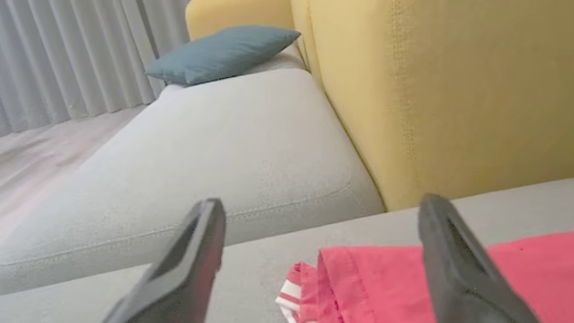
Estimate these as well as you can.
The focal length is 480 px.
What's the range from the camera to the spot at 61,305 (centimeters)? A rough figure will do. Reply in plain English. It's 42 cm away.
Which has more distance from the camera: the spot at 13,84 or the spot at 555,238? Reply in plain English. I'd go with the spot at 13,84.
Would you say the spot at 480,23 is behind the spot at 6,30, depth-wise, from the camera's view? No
